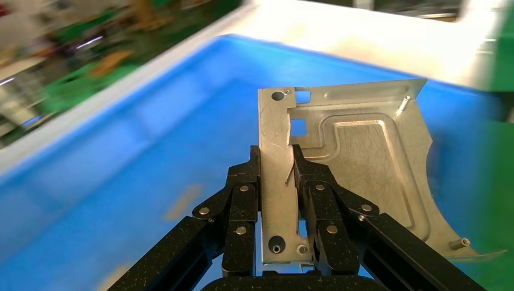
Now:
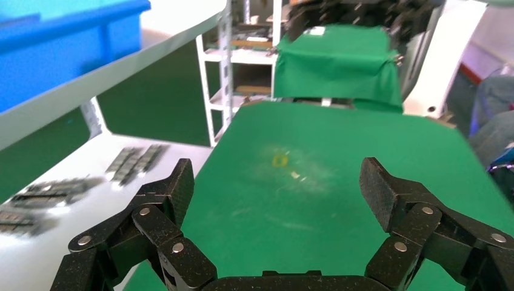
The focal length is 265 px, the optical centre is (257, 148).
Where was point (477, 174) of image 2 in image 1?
out of view
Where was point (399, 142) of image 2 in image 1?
out of view
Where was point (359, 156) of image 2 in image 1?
out of view
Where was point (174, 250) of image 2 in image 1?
on the gripper
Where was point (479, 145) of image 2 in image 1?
out of view
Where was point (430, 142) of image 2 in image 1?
out of view
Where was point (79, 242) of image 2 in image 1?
on the gripper
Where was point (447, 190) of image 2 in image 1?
out of view
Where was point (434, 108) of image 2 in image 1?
out of view
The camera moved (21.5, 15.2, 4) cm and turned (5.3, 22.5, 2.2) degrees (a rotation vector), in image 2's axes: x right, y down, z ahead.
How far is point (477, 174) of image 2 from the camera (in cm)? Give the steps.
Match in image 1: out of view, so can't triangulate
Depth by eye ≈ 52.9 cm
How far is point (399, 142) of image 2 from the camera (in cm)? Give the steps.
Match in image 1: out of view, so can't triangulate
Depth by eye ≈ 61.8 cm
